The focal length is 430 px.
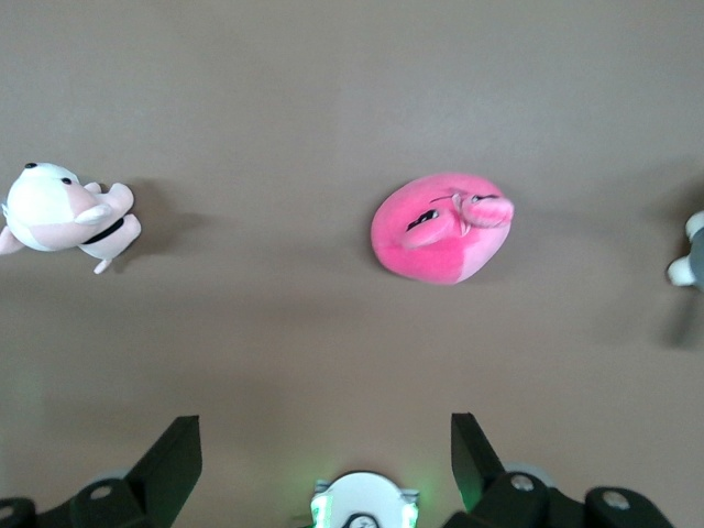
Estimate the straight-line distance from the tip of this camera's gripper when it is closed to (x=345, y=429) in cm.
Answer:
62.2

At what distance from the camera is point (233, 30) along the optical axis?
24.43 inches

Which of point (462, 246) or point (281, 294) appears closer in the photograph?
point (462, 246)

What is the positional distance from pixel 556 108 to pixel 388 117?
9.47 inches

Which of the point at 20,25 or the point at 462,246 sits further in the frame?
the point at 20,25

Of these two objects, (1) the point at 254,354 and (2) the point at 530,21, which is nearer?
(2) the point at 530,21

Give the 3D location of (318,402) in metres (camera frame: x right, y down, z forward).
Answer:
(-0.063, 0.236, 0.735)

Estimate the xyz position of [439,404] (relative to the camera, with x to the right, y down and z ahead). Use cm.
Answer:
(14.3, 23.4, 71.9)

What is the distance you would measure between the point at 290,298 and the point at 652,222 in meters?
0.568

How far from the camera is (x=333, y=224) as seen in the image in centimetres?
67.0

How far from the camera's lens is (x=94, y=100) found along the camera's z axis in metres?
0.656

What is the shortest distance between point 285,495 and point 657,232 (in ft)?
2.512

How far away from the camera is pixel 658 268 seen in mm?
644

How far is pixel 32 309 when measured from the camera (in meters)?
0.739

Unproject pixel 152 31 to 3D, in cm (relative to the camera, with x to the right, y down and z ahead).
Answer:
(-30.2, -35.0, 62.9)

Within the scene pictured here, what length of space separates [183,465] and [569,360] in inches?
27.11

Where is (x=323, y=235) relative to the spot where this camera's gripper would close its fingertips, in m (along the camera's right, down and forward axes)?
(-0.038, -0.107, 0.511)

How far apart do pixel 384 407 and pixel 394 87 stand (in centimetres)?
51.5

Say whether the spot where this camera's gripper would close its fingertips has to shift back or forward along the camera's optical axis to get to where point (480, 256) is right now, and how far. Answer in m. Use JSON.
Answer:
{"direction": "forward", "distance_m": 0.379}

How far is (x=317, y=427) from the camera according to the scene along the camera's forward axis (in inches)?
29.37

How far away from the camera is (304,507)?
2.570 ft

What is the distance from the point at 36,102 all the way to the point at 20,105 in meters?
0.028

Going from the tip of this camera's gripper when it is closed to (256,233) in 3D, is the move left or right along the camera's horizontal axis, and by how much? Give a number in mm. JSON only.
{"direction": "left", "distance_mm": 146}

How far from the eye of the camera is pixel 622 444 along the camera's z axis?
70.8 cm

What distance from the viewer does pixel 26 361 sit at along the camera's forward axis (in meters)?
0.762

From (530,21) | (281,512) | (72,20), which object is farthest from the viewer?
(281,512)

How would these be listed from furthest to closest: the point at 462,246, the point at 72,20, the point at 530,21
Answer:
1. the point at 72,20
2. the point at 530,21
3. the point at 462,246
